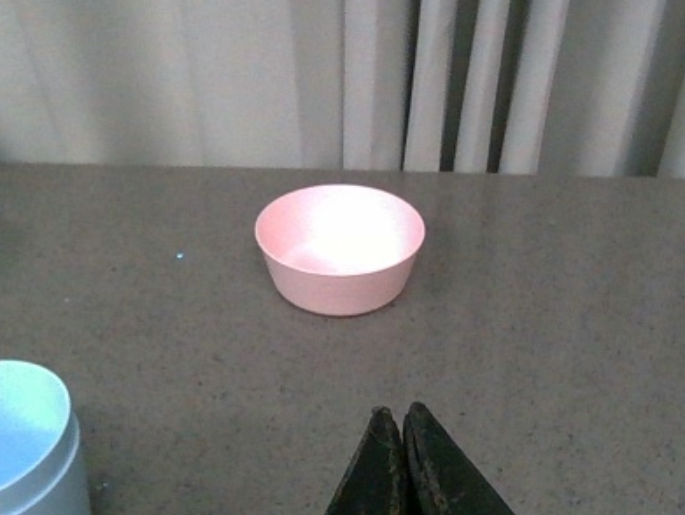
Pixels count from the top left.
nearer of the spot at pixel (18,232) and the spot at pixel (521,416): spot at pixel (521,416)
farther of the spot at pixel (184,163) and the spot at pixel (657,338): spot at pixel (184,163)
the spot at pixel (63,93) observed depth (cm): 64.6
distance from the spot at pixel (515,93) to the spot at pixel (63,93) (cm): 41.4
the spot at pixel (638,137) distance from viewpoint (cm): 66.4
